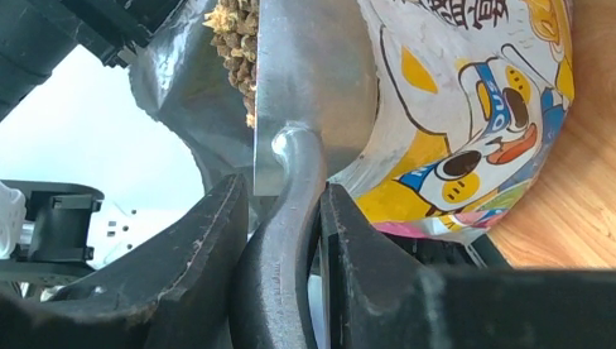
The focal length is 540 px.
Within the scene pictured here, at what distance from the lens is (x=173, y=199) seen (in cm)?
86.0

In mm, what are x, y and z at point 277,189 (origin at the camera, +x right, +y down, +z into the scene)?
(-9, 4, 156)

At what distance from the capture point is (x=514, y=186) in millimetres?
331

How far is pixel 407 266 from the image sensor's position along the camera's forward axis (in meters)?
0.09

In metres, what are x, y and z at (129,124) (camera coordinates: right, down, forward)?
(-0.259, -0.073, 0.780)

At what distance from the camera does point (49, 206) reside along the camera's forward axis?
21.30 inches

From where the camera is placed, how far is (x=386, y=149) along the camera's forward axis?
212 mm

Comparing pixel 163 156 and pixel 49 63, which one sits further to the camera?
pixel 163 156

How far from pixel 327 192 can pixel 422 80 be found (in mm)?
110

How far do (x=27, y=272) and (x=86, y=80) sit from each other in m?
0.31

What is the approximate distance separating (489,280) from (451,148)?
8.92 inches

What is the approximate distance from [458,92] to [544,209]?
0.22 meters

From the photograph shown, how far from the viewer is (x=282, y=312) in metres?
0.10

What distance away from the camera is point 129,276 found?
83 mm

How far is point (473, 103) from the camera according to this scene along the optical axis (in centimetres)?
25.2

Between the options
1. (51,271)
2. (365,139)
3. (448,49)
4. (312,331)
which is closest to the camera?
(312,331)

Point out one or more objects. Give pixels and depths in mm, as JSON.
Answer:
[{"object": "metal scoop", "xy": [312, 62], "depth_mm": 162}]

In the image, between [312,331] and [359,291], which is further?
[312,331]
